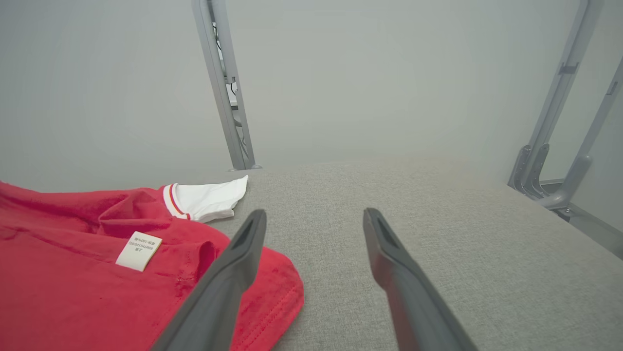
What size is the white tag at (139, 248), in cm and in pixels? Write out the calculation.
True size ≈ 3.1 cm
Edge pixels: (128, 267), (148, 235)
Size in pixels = √((148 - 128)² + (267 - 235)²) = 38 px
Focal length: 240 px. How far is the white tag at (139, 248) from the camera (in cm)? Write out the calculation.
Depth = focal length × true size / size in pixels = 240 × 3.1 / 38 = 19.6 cm
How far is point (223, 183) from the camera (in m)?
0.398
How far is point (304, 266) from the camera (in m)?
0.227
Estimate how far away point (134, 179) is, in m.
0.755
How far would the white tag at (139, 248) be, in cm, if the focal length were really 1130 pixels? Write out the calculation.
Depth = focal length × true size / size in pixels = 1130 × 3.1 / 38 = 92.2 cm
